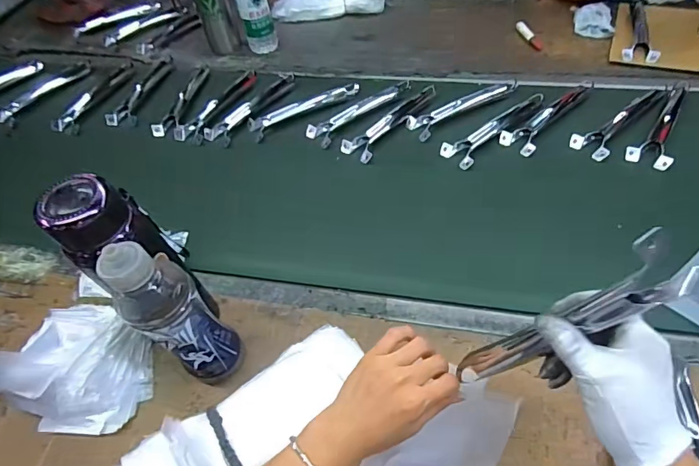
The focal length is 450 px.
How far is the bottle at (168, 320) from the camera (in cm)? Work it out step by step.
Edge pixels: (99, 253), (238, 364)
Real span ≈ 18.5 cm
Span in pixels = √((238 - 99)² + (364 - 253)²) = 178 px
Distance from the camera = focal length · real span / span in pixels = 450 · 18.5 / 178 = 46.8 cm
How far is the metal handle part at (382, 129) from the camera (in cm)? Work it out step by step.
Edge pixels: (342, 153), (435, 91)
Real span ≈ 19.5 cm
Span in pixels = √((435 - 342)² + (153 - 91)²) = 112 px
Distance from the camera = focal length · real span / span in pixels = 450 · 19.5 / 112 = 78.3 cm
